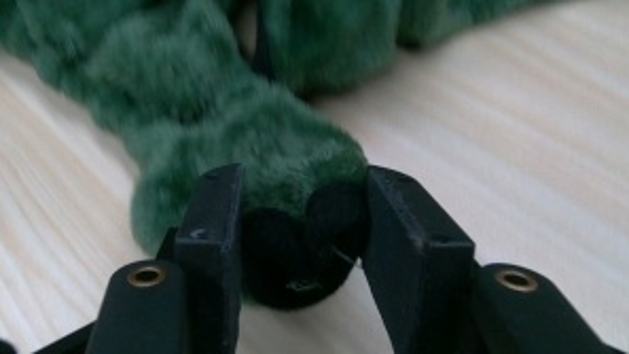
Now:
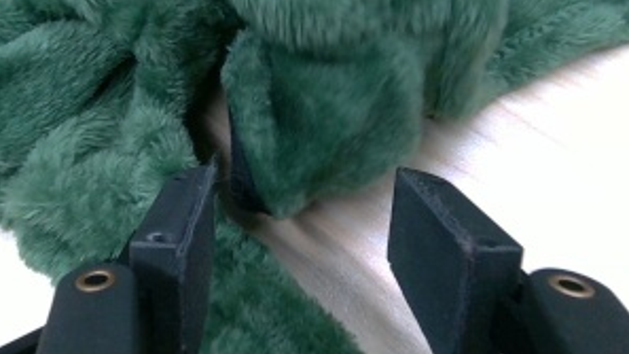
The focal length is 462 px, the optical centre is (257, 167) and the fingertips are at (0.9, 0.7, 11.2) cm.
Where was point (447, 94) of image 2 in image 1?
[419, 17]
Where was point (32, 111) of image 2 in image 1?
[109, 4]
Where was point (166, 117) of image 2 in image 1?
[215, 9]
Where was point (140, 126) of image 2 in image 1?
[195, 15]
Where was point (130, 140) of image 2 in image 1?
[186, 27]
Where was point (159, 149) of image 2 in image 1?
[208, 29]
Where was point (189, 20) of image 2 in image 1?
out of view
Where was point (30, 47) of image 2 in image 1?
out of view
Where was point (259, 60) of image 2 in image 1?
out of view
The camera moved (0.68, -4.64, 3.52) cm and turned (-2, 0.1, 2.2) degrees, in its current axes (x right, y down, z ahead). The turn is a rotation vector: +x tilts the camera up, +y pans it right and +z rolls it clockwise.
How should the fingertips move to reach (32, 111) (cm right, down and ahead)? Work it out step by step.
Same point in image 1: (109, 4)
Lens distortion: small
Without the rotation = (109, 4) rotated by (2, -0.1, -2.2) degrees = (100, -9)
Parallax in y = -9 - 111 = -120 px
Pixels from centre = -9 - 167 = -176 px
Depth = (focal length * move down - pixels from centre * move ahead) / parallax = (462 * (-4.64) - (-176) * 3.52) / (-120) = (-2143.68 - (-619.52)) / (-120) = -1524.16 / (-120) = 12.7 cm
Right of the camera = (x - centre x) * depth / focal length = (32 - 257) * 12.7 / 462 = -6.2 cm
Down from the camera = (y - centre y) * depth / focal length = (111 - 167) * 12.7 / 462 = -1.5 cm
From the fingertips = (right, down, depth) - fingertips = (-6.2, -1.5, 12.7) - (0.9, 0.7, 11.2) = (-7.1, -2.2, 1.5) cm
If I closed now, would that point be between the fingertips? no
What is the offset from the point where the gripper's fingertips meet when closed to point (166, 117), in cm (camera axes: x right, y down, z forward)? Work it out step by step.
Same point in image 1: (215, 9)
Lens distortion: small
Without the rotation = (215, 9) rotated by (2, -0.1, -2.2) degrees = (207, -7)
Parallax in y = -7 - 117 = -124 px
Pixels from centre = -7 - 167 = -174 px
Depth = (focal length * move down - pixels from centre * move ahead) / parallax = (462 * (-4.64) - (-174) * 3.52) / (-124) = (-2143.68 - (-612.48)) / (-124) = -1531.2 / (-124) = 12.3 cm
Right of the camera = (x - centre x) * depth / focal length = (166 - 257) * 12.3 / 462 = -2.4 cm
Down from the camera = (y - centre y) * depth / focal length = (117 - 167) * 12.3 / 462 = -1.3 cm
From the fingertips = (right, down, depth) - fingertips = (-2.4, -1.3, 12.3) - (0.9, 0.7, 11.2) = (-3.3, -2.0, 1.1) cm
If I closed now, would that point be between the fingertips? no
